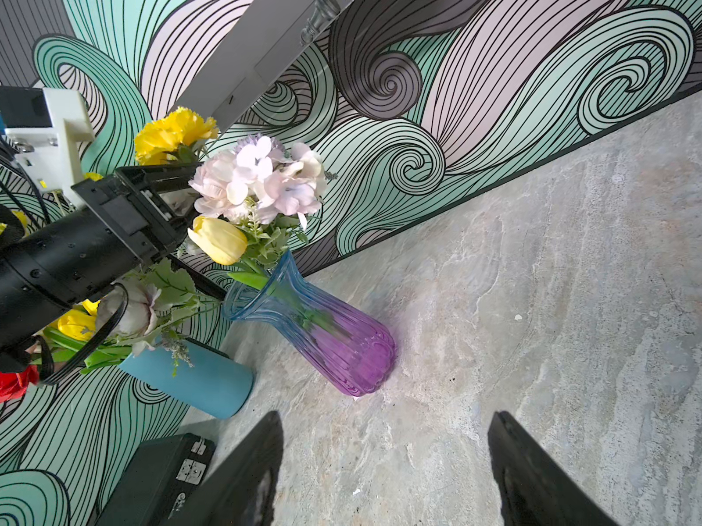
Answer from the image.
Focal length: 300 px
- Is the yellow tulip at (214, 234) rightward of where the gripper currently is?
- No
- The yellow tulip at (214, 234) — how far ahead of the fingertips along the approach axis?
- 0.160 meters
